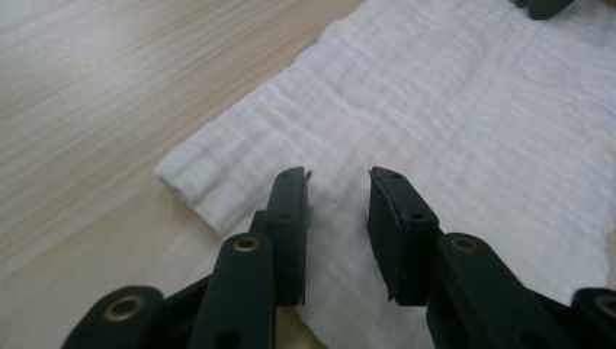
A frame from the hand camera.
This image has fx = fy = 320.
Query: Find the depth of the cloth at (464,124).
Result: Estimated at 140mm.
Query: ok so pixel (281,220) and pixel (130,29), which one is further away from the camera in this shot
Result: Pixel (130,29) is farther.
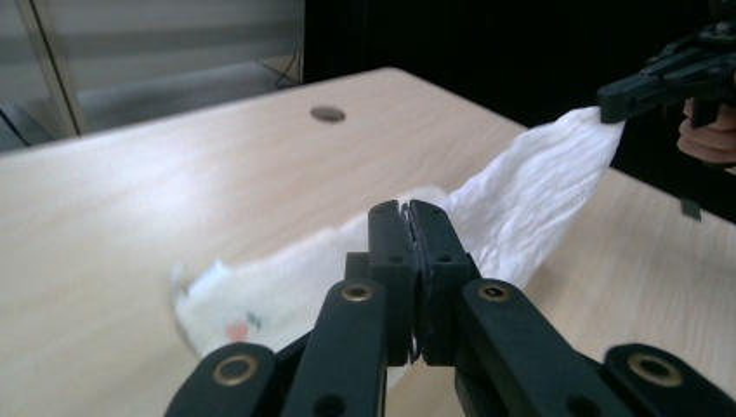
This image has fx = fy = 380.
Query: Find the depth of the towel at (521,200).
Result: Estimated at 205mm.
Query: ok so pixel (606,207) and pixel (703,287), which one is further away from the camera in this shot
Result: Pixel (606,207) is farther.
